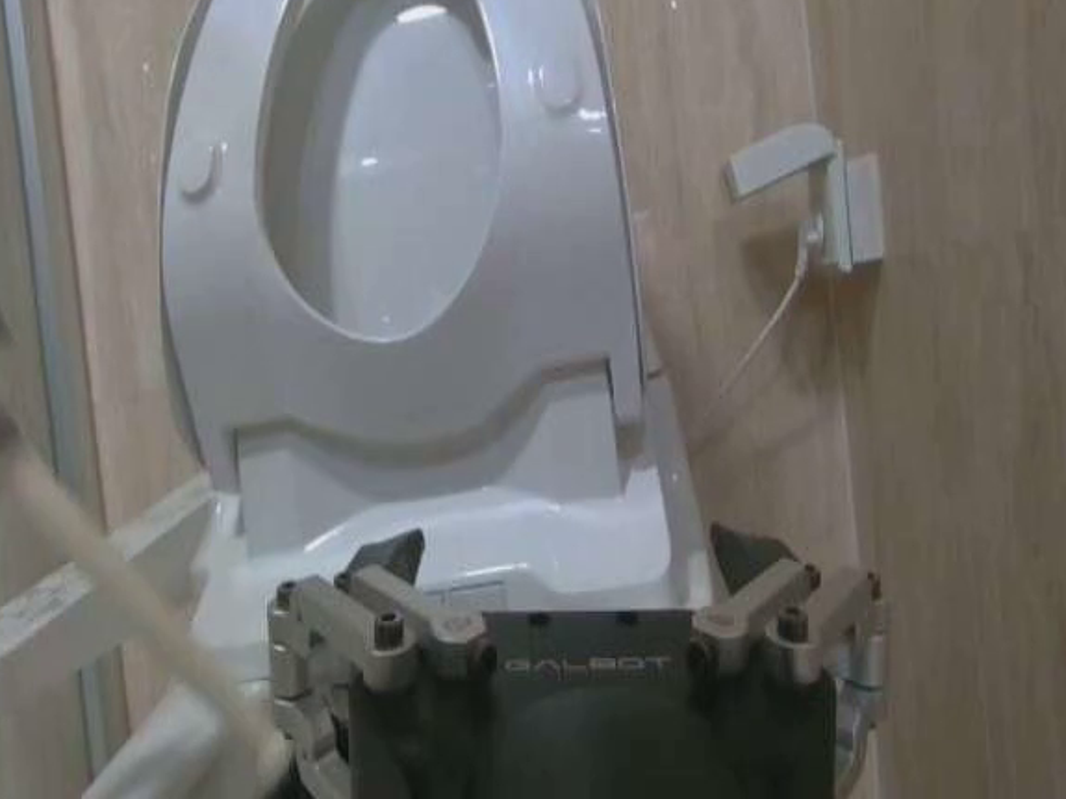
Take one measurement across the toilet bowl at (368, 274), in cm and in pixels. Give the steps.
Physical size ≈ 36.8 cm
Opposite edges: (165, 307), (628, 234)
Size in pixels = sqrt((628 - 165)^2 + (307 - 234)^2) = 469 px
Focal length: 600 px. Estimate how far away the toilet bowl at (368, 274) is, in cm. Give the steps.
Depth = focal length * physical size / size in pixels = 600 * 36.8 / 469 = 47.1 cm
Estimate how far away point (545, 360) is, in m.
0.44
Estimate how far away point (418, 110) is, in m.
0.56
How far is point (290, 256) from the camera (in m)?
0.51
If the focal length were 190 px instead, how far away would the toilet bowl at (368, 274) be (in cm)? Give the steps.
Depth = focal length * physical size / size in pixels = 190 * 36.8 / 469 = 14.9 cm
